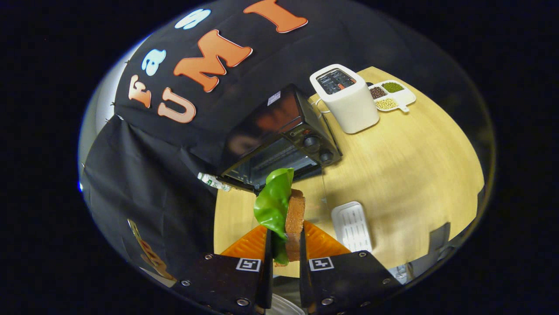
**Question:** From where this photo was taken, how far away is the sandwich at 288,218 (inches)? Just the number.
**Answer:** 4.5

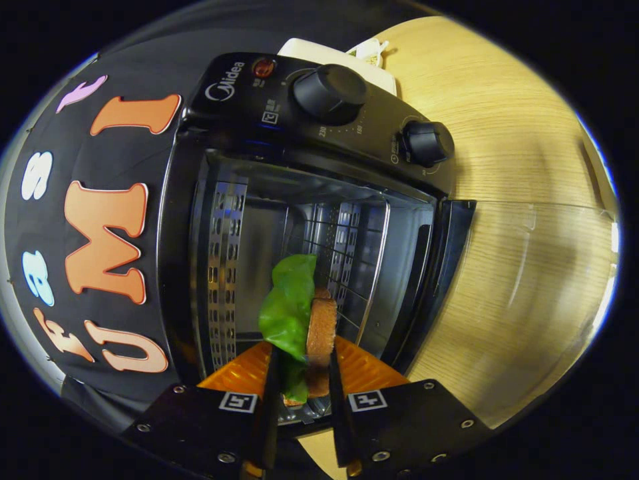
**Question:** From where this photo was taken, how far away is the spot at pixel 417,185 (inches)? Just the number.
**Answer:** 4.6

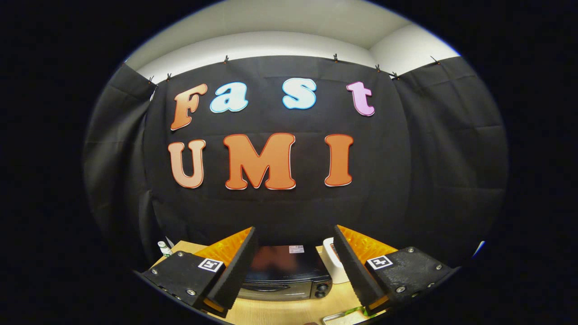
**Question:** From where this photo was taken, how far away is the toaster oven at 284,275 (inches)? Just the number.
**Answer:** 10.9

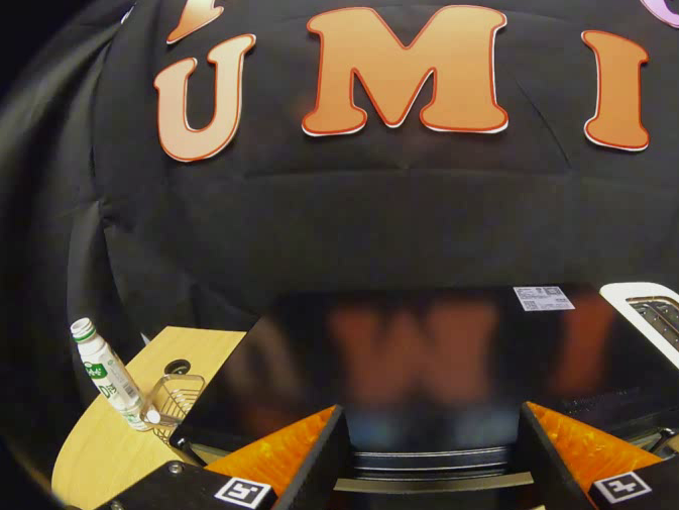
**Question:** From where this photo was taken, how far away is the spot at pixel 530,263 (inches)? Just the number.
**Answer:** 20.4

